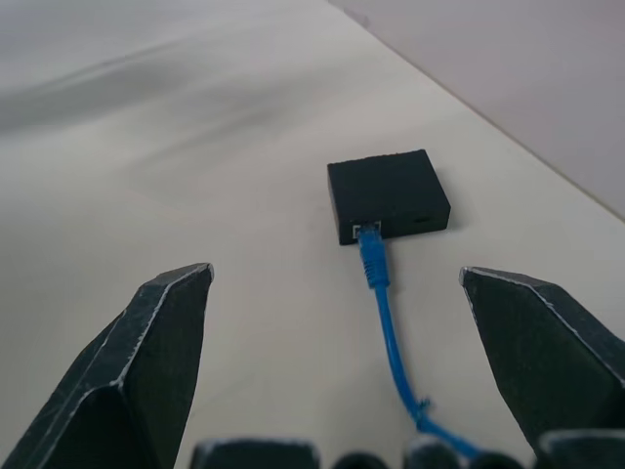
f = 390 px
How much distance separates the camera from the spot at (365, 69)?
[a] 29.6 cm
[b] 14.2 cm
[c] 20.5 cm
a
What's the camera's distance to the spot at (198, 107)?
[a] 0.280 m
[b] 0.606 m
a
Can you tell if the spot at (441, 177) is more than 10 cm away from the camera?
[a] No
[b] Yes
b
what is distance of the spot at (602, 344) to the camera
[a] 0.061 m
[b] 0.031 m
a
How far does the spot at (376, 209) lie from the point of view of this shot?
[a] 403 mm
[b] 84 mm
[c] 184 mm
c
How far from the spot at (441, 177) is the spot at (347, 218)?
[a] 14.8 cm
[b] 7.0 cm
b
